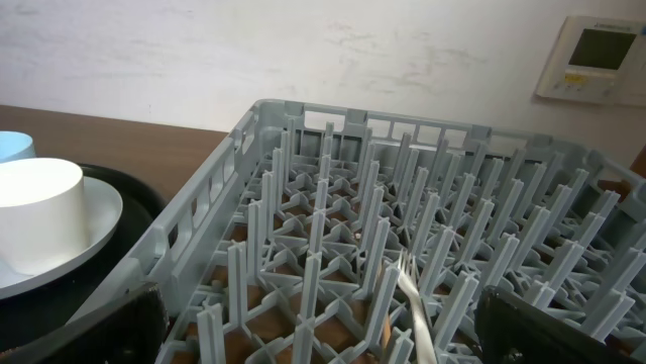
the fork distance (gripper tips): 23.1 cm
forward distance from the fingertips along the tool axis to the plate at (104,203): 24.7 cm
